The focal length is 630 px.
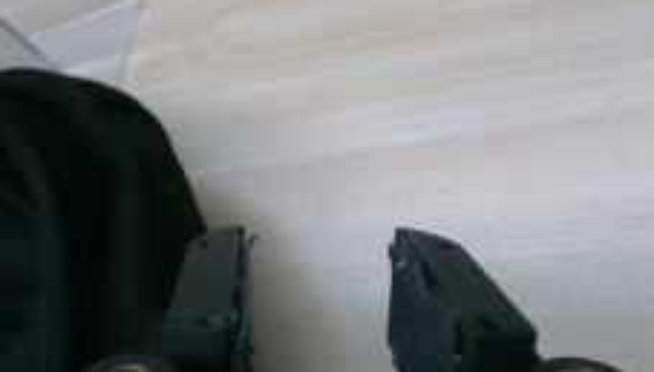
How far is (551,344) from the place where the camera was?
5.96 inches

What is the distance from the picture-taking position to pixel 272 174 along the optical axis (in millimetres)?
208

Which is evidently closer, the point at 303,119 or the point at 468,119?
the point at 468,119

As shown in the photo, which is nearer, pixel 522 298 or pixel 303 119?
pixel 522 298

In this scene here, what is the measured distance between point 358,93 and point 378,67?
11 mm

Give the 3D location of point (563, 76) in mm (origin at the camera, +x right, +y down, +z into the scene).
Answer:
(65, -30, 185)

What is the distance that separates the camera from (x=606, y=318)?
0.492ft

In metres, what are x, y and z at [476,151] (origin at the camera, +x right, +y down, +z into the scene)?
(0.042, -0.009, 0.183)

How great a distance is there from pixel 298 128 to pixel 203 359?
14.7 centimetres

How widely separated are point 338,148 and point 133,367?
0.140m

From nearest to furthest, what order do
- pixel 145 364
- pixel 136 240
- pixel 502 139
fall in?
1. pixel 145 364
2. pixel 136 240
3. pixel 502 139

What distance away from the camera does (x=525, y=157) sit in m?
0.177

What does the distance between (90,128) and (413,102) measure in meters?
0.098

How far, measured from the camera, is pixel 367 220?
18.6 cm

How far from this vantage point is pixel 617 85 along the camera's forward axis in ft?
0.581

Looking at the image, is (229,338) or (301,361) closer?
(229,338)

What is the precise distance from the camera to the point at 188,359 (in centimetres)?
7.1

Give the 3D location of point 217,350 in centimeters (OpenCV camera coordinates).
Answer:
(-1.3, 1.9, 7.1)

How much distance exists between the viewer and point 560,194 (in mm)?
168

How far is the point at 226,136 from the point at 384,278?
0.083m

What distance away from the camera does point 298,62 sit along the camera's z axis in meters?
0.227

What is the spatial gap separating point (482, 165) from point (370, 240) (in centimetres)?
3.7

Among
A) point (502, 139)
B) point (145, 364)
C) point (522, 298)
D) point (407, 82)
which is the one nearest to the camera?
point (145, 364)
